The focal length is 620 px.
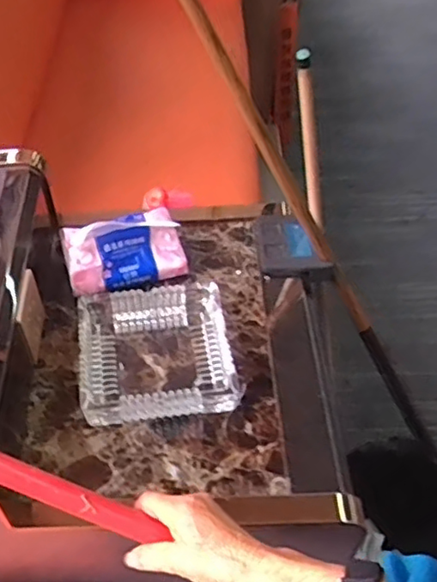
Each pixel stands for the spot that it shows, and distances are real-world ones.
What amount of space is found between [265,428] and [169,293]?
205 mm

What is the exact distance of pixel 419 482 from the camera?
3.674 feet

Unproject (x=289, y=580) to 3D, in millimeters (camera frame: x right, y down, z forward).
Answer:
(50, 202, 418)

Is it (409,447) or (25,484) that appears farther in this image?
(409,447)

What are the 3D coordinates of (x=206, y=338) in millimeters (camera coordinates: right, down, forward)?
(-15, 59, 744)

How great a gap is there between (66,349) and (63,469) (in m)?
0.165

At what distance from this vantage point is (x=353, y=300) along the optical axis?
88.3 cm

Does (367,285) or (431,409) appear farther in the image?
(367,285)

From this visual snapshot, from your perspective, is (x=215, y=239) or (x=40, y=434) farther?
(x=215, y=239)

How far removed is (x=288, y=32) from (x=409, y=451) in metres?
1.270

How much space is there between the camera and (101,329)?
29.75 inches

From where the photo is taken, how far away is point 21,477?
0.439m

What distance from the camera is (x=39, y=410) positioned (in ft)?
2.235

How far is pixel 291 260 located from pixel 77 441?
1.186ft

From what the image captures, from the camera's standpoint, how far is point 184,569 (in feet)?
1.431

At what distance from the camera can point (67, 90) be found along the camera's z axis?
1.433m

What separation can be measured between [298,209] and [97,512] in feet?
1.521

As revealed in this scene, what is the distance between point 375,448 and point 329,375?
447mm

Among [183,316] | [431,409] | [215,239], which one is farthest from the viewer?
[431,409]

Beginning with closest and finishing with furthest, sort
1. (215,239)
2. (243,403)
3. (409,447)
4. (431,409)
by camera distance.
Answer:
(243,403) → (215,239) → (409,447) → (431,409)

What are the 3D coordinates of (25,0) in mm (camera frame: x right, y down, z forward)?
(-427, -633, 1393)

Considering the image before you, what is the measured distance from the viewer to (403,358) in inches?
63.80

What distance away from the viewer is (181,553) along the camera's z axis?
1.446 feet
